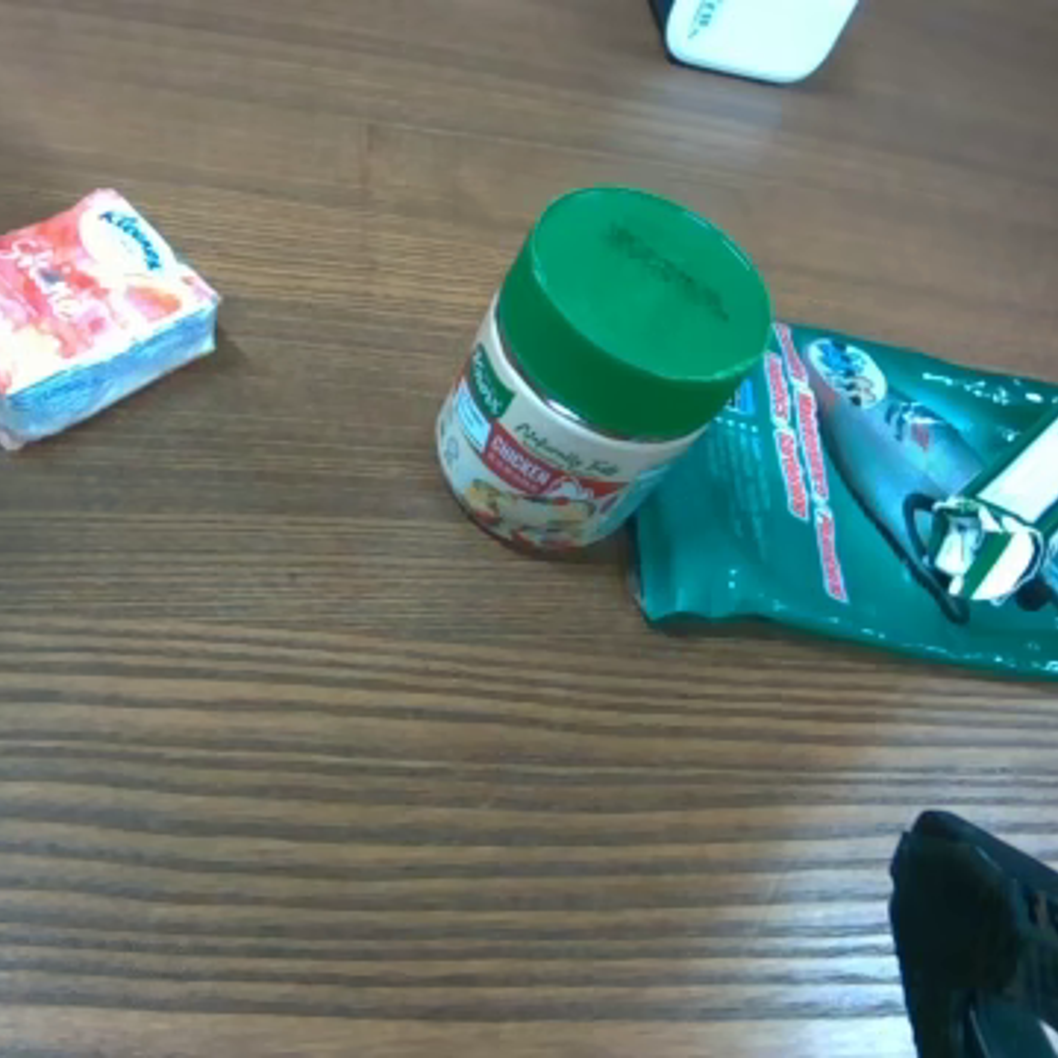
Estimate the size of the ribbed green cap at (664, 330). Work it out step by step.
Physical size ≈ 6.0 cm
Edges: (524, 250), (741, 374)
Apparent size = √((741 − 524)² + (374 − 250)²) = 250 px
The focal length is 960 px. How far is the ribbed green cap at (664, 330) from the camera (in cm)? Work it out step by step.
Distance from the camera = focal length × physical size ÷ apparent size = 960 × 6.0 ÷ 250 = 23.0 cm
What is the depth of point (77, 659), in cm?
23.7
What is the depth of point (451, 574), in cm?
27.7
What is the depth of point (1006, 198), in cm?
47.1
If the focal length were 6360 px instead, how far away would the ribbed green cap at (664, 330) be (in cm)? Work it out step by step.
Distance from the camera = focal length × physical size ÷ apparent size = 6360 × 6.0 ÷ 250 = 152.6 cm
